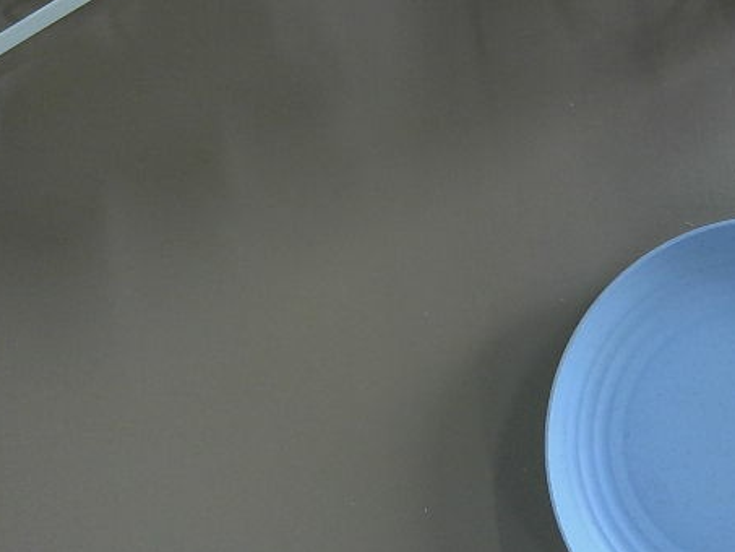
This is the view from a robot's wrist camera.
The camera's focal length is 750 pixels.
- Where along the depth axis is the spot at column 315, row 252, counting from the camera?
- 39.3 cm.
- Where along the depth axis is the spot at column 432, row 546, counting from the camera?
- 37.9 cm.
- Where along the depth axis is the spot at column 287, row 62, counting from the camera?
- 40.2 cm.
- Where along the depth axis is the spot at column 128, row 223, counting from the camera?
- 39.9 cm.
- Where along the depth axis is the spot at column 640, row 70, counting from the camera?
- 39.3 cm.
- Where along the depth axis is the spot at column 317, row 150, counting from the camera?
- 39.7 cm.
